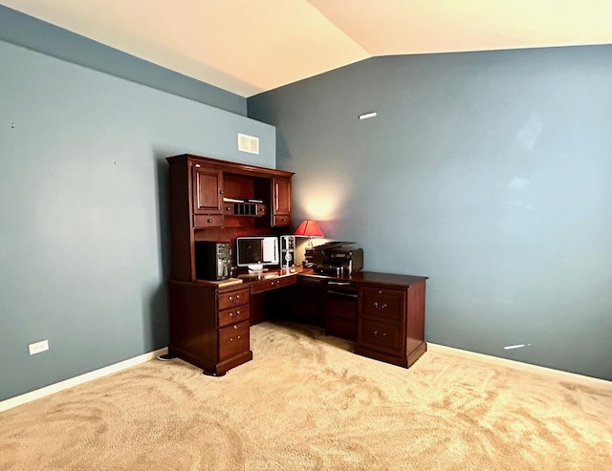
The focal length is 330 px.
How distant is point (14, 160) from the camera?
2508 millimetres

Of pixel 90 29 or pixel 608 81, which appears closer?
pixel 608 81

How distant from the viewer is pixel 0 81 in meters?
2.43

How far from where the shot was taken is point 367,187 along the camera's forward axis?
3.87 meters

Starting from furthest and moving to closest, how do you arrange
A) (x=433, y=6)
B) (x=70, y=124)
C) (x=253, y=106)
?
(x=253, y=106), (x=70, y=124), (x=433, y=6)

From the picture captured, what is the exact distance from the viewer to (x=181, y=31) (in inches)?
122

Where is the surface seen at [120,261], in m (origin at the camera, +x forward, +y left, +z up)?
(3.13, 1.74, -0.24)

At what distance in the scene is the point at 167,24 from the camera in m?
2.98

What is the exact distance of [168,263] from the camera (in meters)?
3.50

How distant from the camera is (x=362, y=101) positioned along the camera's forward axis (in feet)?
12.7

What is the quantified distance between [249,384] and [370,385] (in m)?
1.01

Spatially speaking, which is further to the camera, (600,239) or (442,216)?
(442,216)

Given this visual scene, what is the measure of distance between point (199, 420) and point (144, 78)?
347cm

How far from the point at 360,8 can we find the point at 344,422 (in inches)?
119

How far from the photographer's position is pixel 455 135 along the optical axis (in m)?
3.28

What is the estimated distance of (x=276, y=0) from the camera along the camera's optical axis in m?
2.65

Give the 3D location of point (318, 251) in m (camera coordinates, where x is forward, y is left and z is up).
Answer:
(3.96, -0.15, -0.19)

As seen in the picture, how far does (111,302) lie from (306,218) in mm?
2422

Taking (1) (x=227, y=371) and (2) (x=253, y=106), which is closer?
(1) (x=227, y=371)

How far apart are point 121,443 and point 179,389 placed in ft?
2.20

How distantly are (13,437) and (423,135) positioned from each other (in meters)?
4.12

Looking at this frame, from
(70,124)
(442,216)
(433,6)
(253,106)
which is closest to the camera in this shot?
(433,6)

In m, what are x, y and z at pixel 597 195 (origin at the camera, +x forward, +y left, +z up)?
(2.66, -2.33, 0.32)
